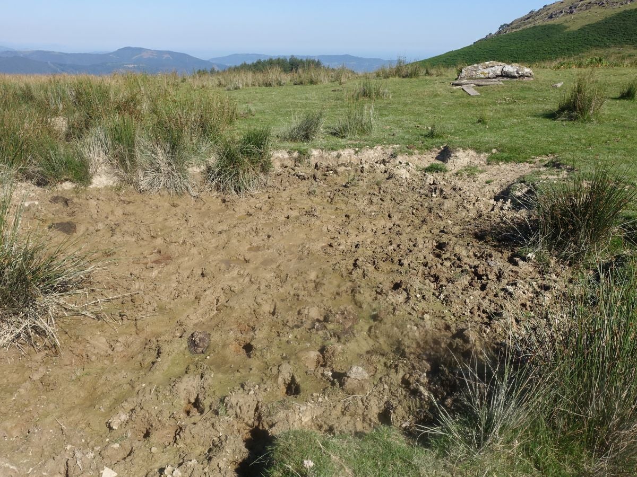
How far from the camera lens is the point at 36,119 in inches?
235

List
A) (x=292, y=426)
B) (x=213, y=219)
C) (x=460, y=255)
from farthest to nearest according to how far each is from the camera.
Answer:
(x=213, y=219) > (x=460, y=255) > (x=292, y=426)

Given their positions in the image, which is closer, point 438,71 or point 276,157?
point 276,157

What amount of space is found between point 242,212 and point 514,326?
3.37m

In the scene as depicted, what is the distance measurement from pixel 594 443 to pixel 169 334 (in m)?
2.79

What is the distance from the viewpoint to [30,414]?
2658 mm

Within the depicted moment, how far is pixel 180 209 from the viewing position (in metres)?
5.36

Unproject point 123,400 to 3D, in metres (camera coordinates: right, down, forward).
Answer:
(-1.23, 1.03, 2.79)

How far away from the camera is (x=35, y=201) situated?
5206mm

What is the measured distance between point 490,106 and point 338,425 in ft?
27.7

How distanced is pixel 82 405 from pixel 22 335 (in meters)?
0.77

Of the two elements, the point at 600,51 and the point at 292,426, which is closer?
the point at 292,426

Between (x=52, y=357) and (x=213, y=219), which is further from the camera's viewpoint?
(x=213, y=219)

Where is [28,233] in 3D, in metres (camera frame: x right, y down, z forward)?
(-2.08, -0.04, 3.16)

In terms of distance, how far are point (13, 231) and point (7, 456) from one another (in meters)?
1.53

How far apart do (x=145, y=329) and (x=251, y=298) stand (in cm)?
87

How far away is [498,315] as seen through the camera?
133 inches

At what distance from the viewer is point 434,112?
901cm

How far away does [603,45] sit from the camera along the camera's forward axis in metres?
31.7

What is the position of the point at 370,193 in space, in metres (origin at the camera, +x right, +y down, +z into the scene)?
(0.66, -0.58, 5.62)

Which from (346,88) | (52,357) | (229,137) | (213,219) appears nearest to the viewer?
(52,357)

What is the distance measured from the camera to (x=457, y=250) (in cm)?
423

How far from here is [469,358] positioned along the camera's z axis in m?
3.06
